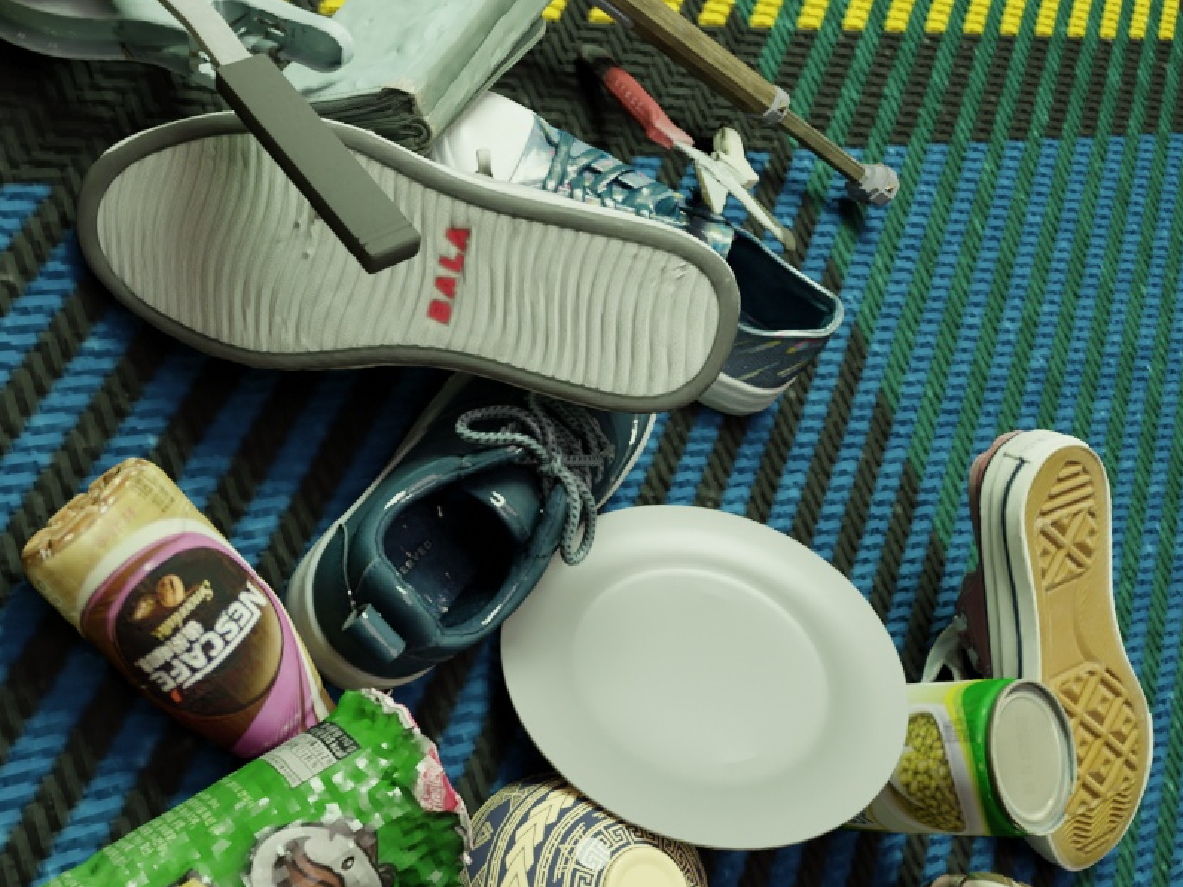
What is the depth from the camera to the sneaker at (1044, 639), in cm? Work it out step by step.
Opposite edges: (997, 436), (1075, 870)
Physical size across the line of sight ≈ 22.8 cm
Size in pixels = √((1075 − 997)² + (870 − 436)²) = 441 px
Focal length ≈ 1370 px
Depth = focal length × physical size / size in pixels = 1370 × 22.8 / 441 = 70.8 cm
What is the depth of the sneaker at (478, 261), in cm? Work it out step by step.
Opposite edges: (77, 219), (738, 298)
Physical size across the line of sight ≈ 27.6 cm
Size in pixels = √((738 − 77)² + (298 − 219)²) = 666 px
Depth = focal length × physical size / size in pixels = 1370 × 27.6 / 666 = 56.8 cm
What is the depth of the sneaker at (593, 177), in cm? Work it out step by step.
Opposite edges: (484, 94), (797, 376)
Physical size across the line of sight ≈ 20.3 cm
Size in pixels = √((797 − 484)² + (376 − 94)²) = 421 px
Depth = focal length × physical size / size in pixels = 1370 × 20.3 / 421 = 66.1 cm
